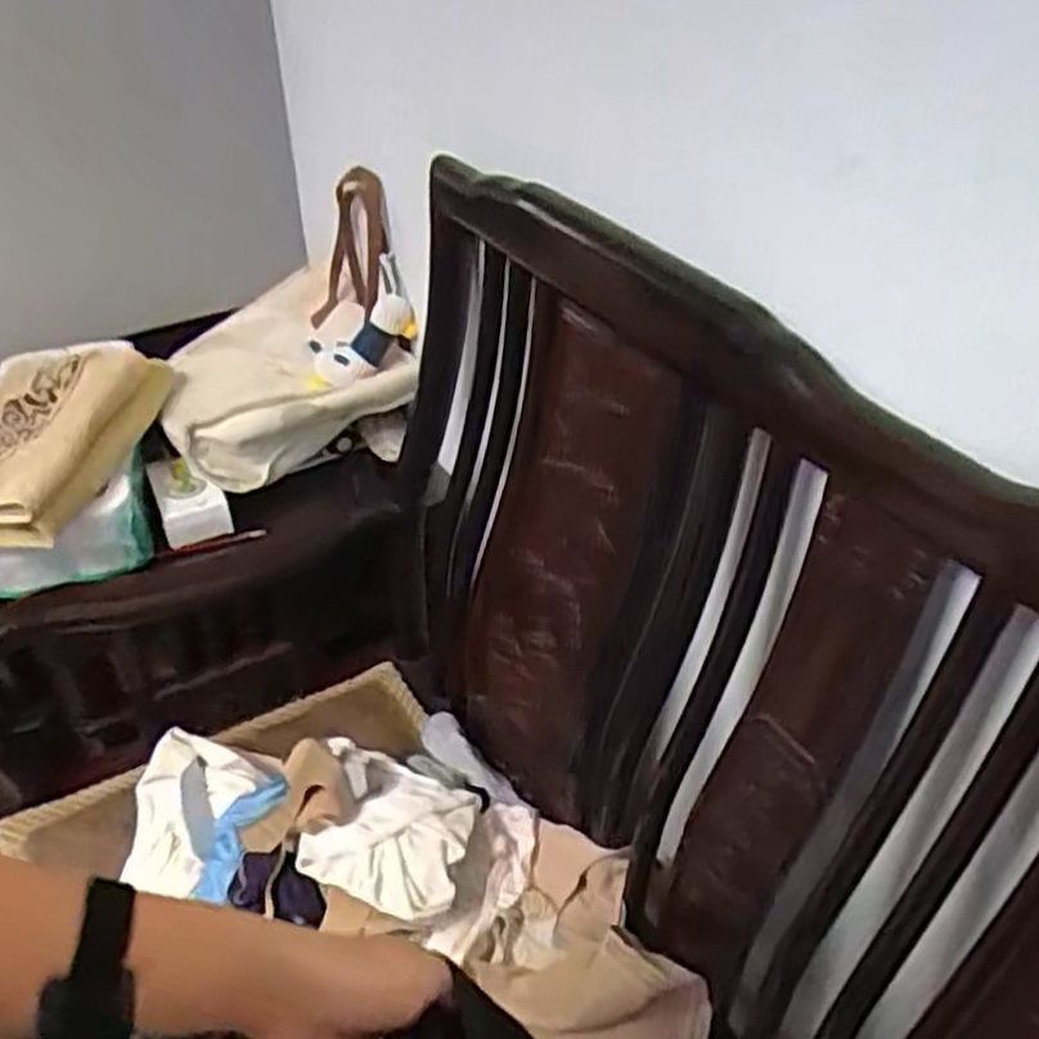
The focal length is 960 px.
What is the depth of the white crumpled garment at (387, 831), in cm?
97.6
